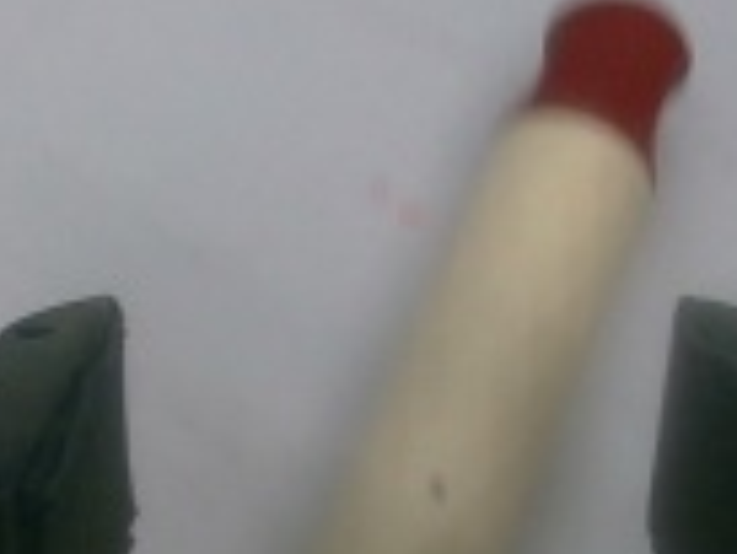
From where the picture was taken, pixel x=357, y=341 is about 163 mm away.
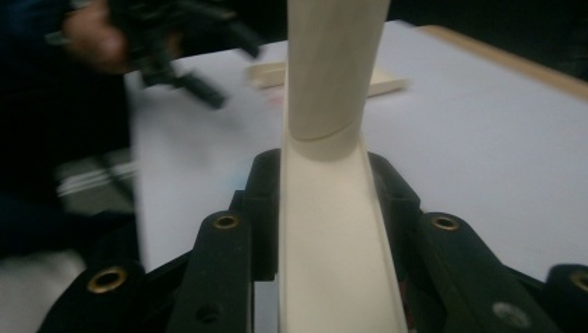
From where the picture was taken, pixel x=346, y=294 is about 68 mm away.
